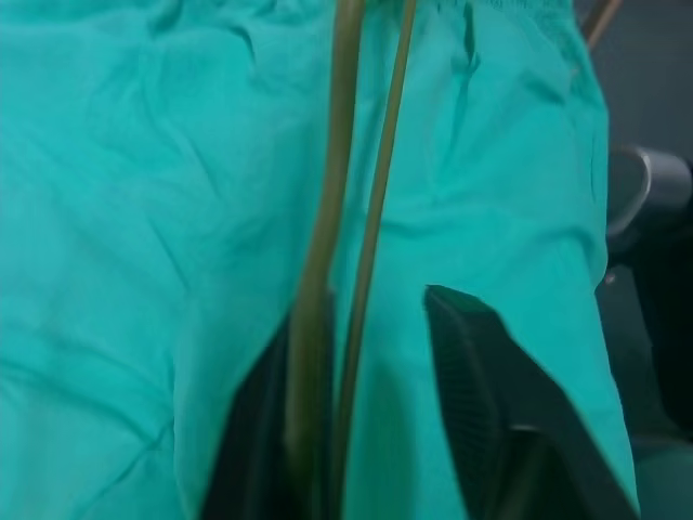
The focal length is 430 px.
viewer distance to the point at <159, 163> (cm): 19
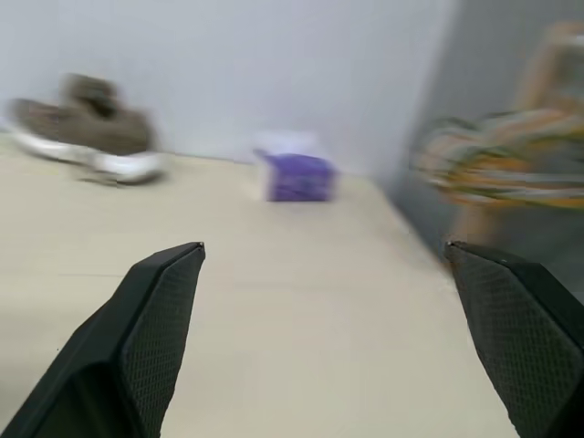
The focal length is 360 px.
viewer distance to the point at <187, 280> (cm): 9
